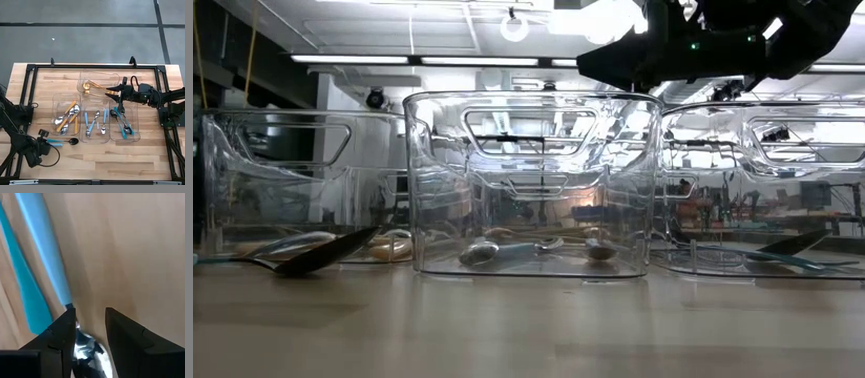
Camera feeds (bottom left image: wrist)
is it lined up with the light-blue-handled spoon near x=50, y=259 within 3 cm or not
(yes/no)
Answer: no
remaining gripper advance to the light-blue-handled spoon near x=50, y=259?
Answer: 0.017 m forward.
